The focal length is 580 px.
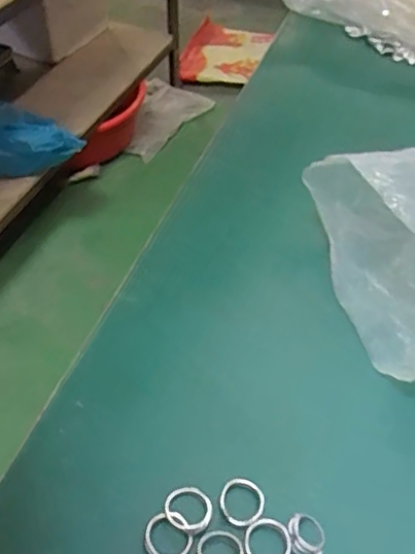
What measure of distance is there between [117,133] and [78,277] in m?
0.522

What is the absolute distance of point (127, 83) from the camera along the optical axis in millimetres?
1667

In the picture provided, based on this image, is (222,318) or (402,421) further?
(222,318)

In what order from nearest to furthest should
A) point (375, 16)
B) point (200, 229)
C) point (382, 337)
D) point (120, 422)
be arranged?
point (120, 422), point (382, 337), point (200, 229), point (375, 16)

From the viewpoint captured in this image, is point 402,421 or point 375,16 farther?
point 375,16

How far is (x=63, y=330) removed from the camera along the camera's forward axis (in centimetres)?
119.7

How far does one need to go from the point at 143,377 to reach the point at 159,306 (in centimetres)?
5.4

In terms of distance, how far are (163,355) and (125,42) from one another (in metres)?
1.498

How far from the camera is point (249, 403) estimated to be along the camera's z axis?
0.341m

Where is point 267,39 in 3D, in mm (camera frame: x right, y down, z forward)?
(209, -829, 1977)

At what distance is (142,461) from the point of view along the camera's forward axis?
1.024ft

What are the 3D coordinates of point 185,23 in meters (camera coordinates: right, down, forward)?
(-0.090, -1.066, 2.359)

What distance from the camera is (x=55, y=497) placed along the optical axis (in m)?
0.291

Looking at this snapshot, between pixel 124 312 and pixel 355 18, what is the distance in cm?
48.2

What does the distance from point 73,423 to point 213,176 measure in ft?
0.833

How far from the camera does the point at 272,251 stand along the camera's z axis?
16.44 inches

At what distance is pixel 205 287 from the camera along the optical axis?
39.5cm

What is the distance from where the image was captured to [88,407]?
0.328m

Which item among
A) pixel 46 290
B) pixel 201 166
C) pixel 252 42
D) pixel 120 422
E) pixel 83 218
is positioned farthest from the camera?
pixel 252 42

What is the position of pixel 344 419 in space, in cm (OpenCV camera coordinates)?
(7.6, 7.9, 33.1)

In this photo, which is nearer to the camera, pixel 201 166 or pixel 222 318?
pixel 222 318

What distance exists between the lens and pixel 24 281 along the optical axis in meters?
1.421

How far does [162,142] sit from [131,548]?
1.516 meters
